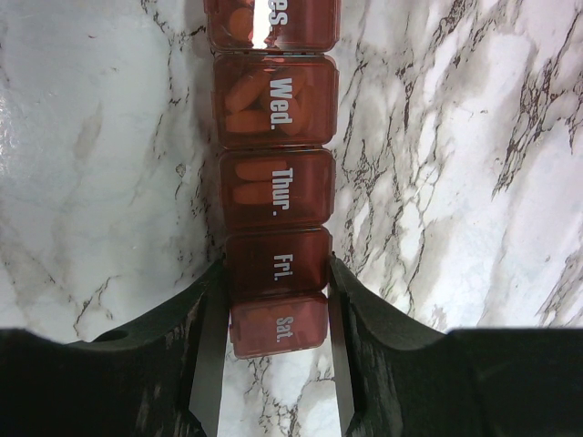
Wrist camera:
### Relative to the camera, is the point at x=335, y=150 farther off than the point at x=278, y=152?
Yes

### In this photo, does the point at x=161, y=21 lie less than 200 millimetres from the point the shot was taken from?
Yes

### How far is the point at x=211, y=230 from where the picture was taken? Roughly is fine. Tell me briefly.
The camera is 146 millimetres from the point at x=211, y=230.

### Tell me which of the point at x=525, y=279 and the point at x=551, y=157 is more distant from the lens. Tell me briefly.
The point at x=525, y=279 is further.

